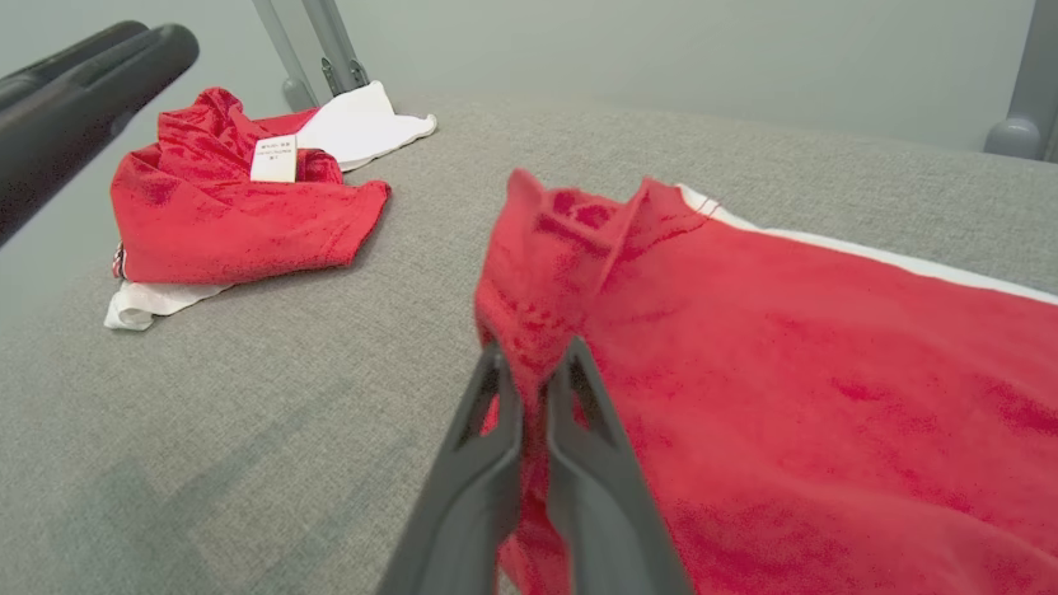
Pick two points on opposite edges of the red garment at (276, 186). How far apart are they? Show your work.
Real size ~ 16.4 cm
Endpoints: (112, 186), (387, 186)
Size in the image = 387 - 112 = 275 px
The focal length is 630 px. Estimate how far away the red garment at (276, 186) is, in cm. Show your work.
Depth = focal length * real size / size in the image = 630 * 16.4 / 275 = 37.6 cm
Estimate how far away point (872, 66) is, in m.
0.58
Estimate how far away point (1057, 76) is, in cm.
48.5
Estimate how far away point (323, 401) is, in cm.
27.2
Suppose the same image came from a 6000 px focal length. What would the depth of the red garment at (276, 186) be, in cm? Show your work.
Depth = focal length * real size / size in the image = 6000 * 16.4 / 275 = 357.8 cm
